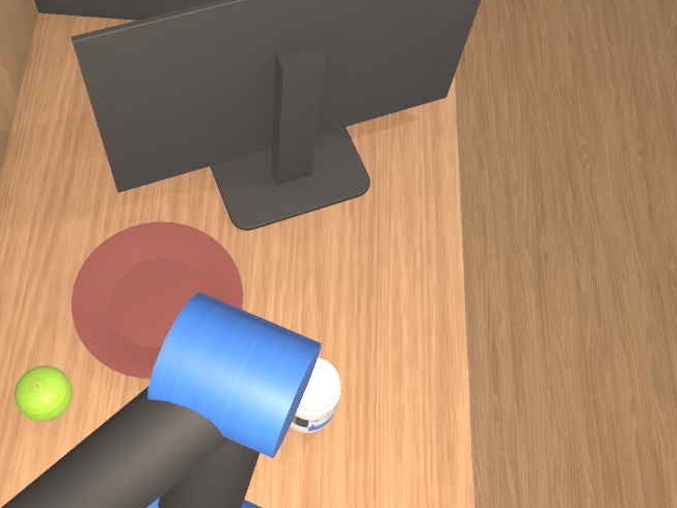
Q: Quick one: depth of the monitor located at [273, 77]? Roughly is fine.
A: Estimated at 101 cm.
Q: What's the as-the-crow-flies distance from the plate located at [146, 291] to the monitor located at [273, 77]? Roughly is fine.
A: Roughly 35 cm in a straight line.
Q: Pixel [296, 72] and pixel [166, 1]: distance? Roughly is fine.
A: Somewhere around 42 cm.
Q: Give me the depth of the plate located at [146, 291]. Roughly is fine.
A: Maybe 112 cm.
Q: Is pixel [104, 320] nearer to the point the photo was taken from than pixel [166, 1]?
A: yes
